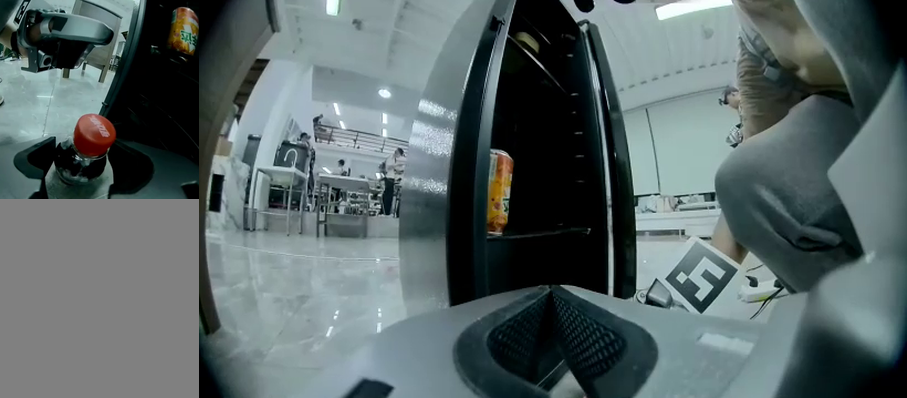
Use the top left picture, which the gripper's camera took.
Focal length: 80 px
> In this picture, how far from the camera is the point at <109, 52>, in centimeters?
76.1 cm
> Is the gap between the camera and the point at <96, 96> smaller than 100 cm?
yes
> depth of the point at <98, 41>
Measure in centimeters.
9.0 cm
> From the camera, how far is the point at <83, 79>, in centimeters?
80.5 cm
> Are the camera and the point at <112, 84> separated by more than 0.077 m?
yes
